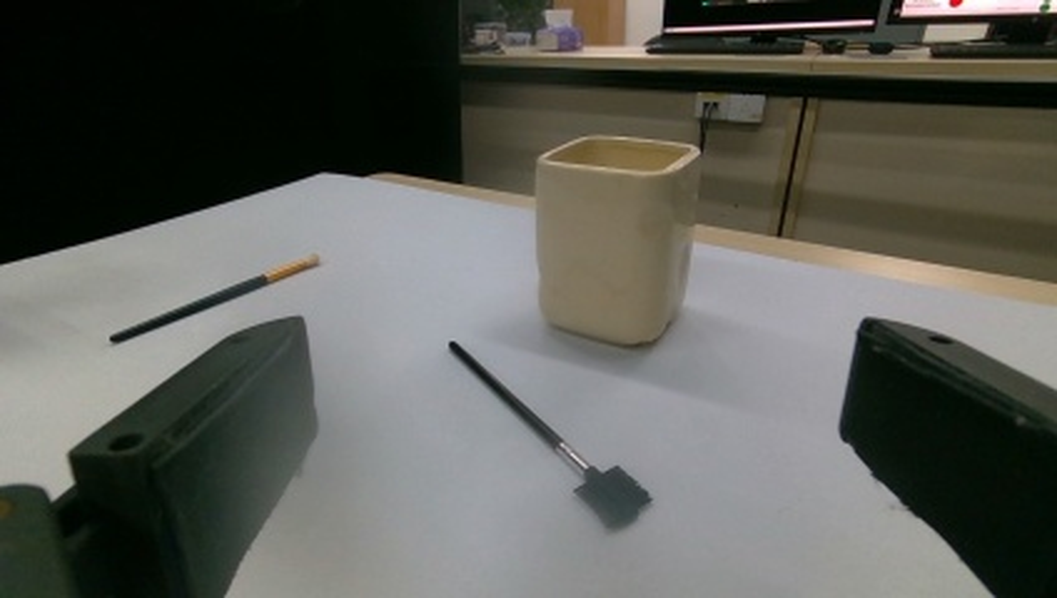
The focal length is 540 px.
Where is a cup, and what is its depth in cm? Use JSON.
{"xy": [619, 183], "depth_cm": 28.2}
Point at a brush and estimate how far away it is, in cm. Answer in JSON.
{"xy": [612, 492], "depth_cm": 22.9}
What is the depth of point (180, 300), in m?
0.407
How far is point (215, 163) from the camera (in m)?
1.295
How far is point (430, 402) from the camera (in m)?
0.293
